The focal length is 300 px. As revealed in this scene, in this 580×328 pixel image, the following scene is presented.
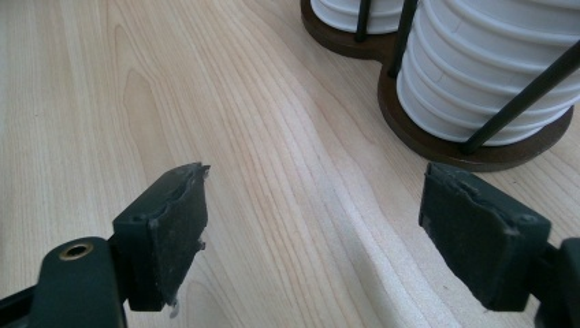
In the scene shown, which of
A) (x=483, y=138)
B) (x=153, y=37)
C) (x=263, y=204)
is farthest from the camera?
(x=153, y=37)

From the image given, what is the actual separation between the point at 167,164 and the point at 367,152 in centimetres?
12.7

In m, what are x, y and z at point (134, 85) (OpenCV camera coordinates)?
(-0.118, -0.060, 0.225)

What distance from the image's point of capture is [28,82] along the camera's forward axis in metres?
0.240

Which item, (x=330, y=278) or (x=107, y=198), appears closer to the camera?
(x=330, y=278)

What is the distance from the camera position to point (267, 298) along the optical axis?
152 millimetres

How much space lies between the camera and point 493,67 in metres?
0.116

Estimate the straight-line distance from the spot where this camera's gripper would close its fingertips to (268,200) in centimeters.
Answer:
6.7

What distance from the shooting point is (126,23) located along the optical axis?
258 millimetres

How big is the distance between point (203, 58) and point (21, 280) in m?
0.183

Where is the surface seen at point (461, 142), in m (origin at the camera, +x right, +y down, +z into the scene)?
(0.094, -0.011, 0.161)

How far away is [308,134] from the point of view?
19.0 cm

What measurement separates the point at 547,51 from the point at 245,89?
163 millimetres

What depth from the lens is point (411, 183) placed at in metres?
0.169

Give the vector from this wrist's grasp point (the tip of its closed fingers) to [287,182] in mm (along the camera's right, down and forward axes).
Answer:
(-10, 5, 65)

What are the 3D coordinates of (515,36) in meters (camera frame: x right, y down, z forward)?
(0.078, -0.044, 0.102)

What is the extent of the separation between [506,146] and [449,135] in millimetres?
31

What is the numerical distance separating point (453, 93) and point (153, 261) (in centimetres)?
14.0

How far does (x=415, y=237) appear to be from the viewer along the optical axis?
157 mm

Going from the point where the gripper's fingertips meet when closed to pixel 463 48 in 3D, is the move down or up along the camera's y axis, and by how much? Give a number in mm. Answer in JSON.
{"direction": "up", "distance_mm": 53}

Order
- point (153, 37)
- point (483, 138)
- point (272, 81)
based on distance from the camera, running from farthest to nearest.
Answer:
point (153, 37)
point (272, 81)
point (483, 138)

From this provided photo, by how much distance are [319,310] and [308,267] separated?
2.1 cm

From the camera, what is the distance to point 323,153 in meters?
0.183

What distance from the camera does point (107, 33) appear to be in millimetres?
255

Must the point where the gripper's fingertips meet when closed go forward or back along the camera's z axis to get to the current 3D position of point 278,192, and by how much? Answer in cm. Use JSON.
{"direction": "forward", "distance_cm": 6.4}

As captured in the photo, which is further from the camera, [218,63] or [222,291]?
[218,63]
